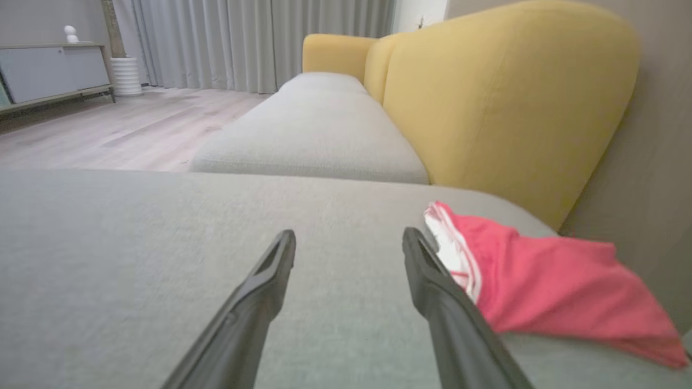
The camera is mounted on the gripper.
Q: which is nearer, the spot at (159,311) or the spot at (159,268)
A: The spot at (159,311), it seems.
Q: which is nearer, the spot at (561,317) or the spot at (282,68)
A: The spot at (561,317), it seems.
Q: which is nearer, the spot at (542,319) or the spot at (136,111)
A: The spot at (542,319), it seems.
